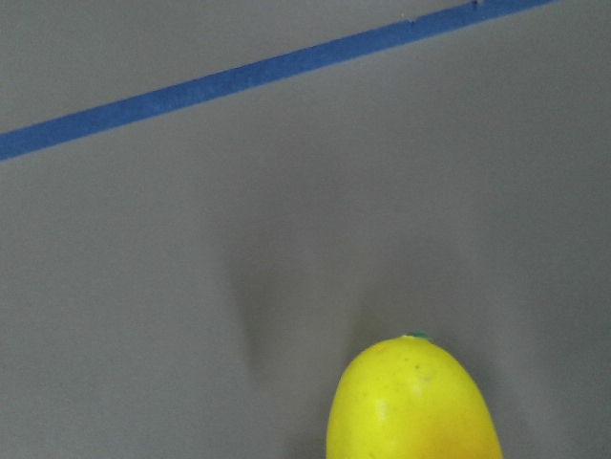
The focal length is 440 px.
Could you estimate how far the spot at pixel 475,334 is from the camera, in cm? 19.4 cm.
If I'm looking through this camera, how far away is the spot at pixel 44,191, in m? 0.171 m.
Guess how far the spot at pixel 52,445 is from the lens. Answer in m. 0.171 m.
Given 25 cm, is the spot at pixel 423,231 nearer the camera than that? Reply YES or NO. YES.
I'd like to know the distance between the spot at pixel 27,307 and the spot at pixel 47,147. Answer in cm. 6.2 cm.
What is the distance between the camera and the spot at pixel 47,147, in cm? 17.2 cm.
